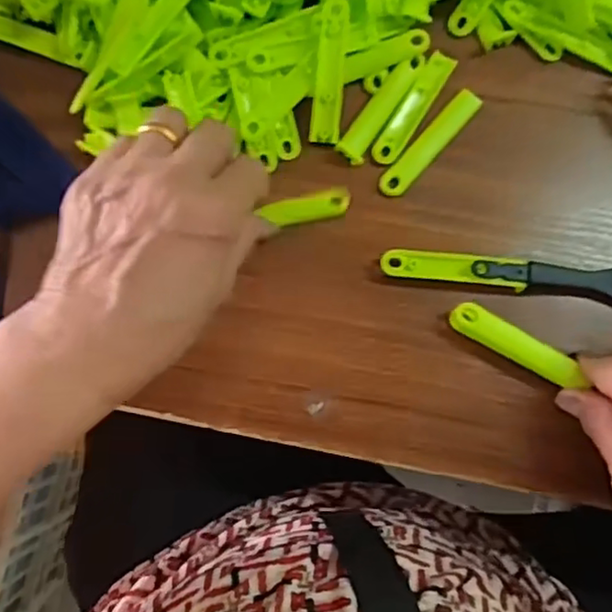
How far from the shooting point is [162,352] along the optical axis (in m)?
0.26

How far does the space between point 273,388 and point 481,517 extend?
0.20 meters

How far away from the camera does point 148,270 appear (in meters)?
0.25

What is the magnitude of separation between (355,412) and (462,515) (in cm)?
15.4

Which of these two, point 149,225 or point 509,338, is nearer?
point 149,225

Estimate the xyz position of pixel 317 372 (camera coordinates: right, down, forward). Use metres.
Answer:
(0.006, 0.036, 0.327)

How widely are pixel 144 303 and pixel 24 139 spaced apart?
0.538ft

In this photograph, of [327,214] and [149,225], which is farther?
[327,214]

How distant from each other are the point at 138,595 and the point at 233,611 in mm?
88

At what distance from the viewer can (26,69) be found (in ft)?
1.20

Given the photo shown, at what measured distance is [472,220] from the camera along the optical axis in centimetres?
34.0

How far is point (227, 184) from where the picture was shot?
0.906 ft

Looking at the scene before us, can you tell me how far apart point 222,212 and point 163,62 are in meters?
0.12

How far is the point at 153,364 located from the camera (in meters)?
0.26

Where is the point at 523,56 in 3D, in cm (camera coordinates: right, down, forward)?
(12.7, -14.6, 35.6)

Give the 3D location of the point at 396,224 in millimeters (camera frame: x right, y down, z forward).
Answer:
(51, -46, 340)

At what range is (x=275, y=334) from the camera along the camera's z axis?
328 mm

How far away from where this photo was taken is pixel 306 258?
1.096 feet

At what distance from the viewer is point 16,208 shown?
13.36 inches

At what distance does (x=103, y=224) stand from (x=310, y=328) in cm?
12.2
